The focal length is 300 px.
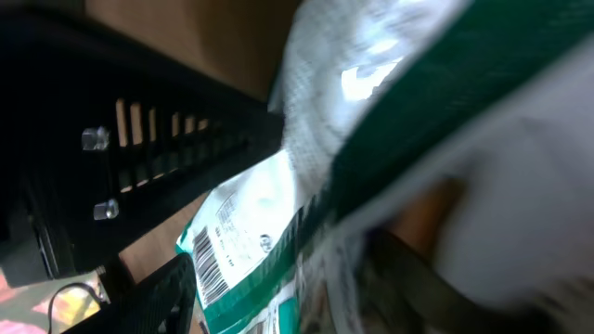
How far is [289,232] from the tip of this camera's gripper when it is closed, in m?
0.04

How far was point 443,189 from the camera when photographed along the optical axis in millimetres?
84

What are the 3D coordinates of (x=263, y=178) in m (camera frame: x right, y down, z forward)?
(-0.014, 0.006, 0.138)

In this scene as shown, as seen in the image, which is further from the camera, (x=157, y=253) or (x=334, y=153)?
(x=157, y=253)

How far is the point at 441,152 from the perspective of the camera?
82 mm

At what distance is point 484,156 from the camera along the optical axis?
75 millimetres

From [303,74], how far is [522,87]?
2.47 inches

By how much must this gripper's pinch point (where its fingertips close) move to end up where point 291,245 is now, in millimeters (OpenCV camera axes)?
(-1, 0, 39)

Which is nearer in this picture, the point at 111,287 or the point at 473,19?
the point at 473,19

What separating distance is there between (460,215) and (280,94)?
74mm

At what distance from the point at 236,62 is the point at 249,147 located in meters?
0.05

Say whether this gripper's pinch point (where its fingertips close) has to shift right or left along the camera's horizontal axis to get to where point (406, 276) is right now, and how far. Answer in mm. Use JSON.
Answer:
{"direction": "right", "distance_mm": 31}

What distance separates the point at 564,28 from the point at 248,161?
90mm

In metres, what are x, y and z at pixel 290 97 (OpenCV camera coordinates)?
(-0.001, -0.025, 0.111)

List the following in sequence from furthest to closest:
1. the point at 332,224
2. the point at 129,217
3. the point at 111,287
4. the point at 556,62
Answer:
the point at 111,287, the point at 332,224, the point at 129,217, the point at 556,62

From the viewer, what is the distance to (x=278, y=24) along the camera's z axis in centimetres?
11.5

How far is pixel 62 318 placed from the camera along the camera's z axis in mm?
391

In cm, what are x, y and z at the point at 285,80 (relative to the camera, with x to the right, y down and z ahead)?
(-0.3, -3.2, 11.3)

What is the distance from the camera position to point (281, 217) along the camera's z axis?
135mm

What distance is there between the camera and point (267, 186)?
5.39 inches

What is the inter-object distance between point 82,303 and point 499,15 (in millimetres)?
502

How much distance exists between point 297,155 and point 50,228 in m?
0.08

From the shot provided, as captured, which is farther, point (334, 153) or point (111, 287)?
point (111, 287)

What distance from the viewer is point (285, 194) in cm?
13.0

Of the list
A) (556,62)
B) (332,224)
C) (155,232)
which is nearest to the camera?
(556,62)

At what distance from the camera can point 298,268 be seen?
0.13 metres

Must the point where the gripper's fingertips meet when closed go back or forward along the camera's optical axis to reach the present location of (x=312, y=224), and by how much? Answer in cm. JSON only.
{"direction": "forward", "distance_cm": 2.8}
